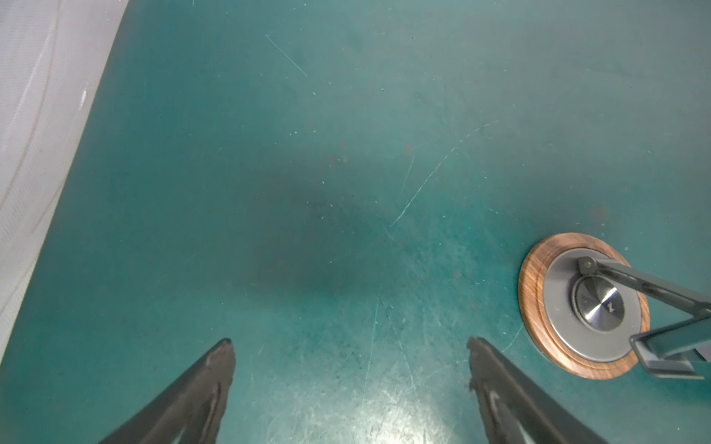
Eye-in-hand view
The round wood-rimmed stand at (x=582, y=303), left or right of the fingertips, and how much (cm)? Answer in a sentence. I need to move sideways to line up with the round wood-rimmed stand at (x=582, y=303), and the move is 15.9 cm right.
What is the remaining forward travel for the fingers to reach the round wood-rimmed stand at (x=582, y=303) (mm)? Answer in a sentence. Looking down the gripper's axis, the fingertips are behind the round wood-rimmed stand at (x=582, y=303) by 64 mm.
